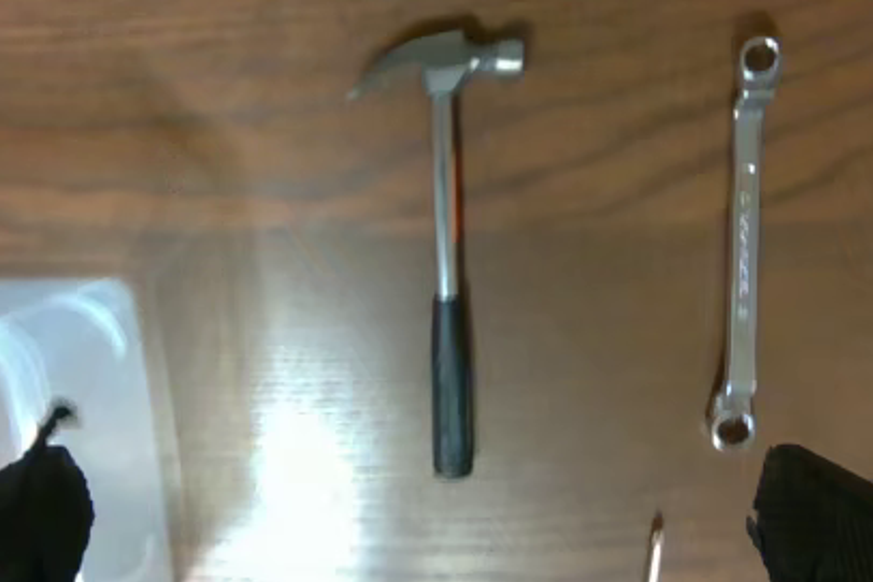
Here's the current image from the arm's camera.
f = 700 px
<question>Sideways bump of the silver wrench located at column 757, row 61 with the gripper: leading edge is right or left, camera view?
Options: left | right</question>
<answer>right</answer>
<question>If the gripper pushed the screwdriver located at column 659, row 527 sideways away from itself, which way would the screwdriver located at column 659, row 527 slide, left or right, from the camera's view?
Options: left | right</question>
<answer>right</answer>
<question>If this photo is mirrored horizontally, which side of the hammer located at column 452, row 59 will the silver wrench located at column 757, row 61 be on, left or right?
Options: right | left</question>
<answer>left</answer>
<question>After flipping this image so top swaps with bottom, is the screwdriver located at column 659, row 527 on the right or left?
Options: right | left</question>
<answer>right</answer>
